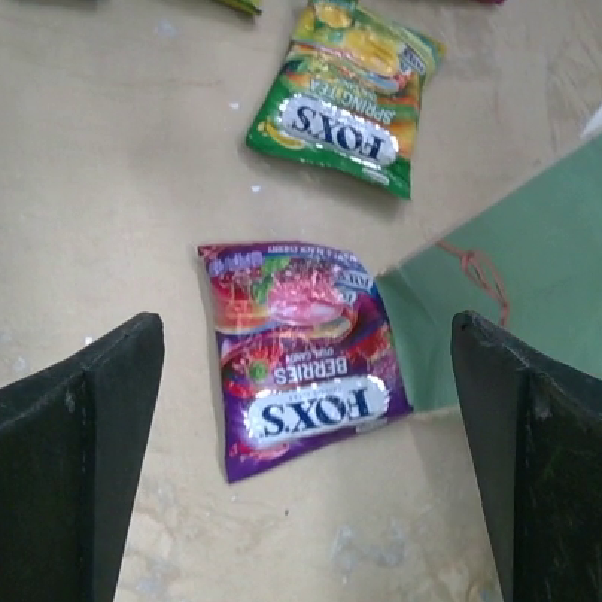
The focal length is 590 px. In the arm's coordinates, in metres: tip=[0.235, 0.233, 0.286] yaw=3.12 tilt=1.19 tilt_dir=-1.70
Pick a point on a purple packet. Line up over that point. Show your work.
Purple packet: at (298, 350)
Where the gripper would land: (206, 391)
Error right in the picture ≈ 0.056 m
Error up in the picture ≈ 0.025 m
Picture right, in the arm's axes = (cos(yaw), sin(yaw)) = (cos(3.12), sin(3.12)) = (-1.000, 0.022)
Picture up, in the arm's axes = (-sin(yaw), cos(yaw)) = (-0.022, -1.000)
Move = error right × picture right + error up × picture up = 0.056 × (-1.000, 0.022) + 0.025 × (-0.022, -1.000) = (-0.057, -0.024) m
Target = tip + move = (0.235, 0.233) + (-0.057, -0.024) = (0.178, 0.209) m
Length of the move = √((-0.057)² + (-0.024)²) = 0.062 m
Lined up to begin with (within 0.02 m)? 0.062 ≥ 0.02, so no
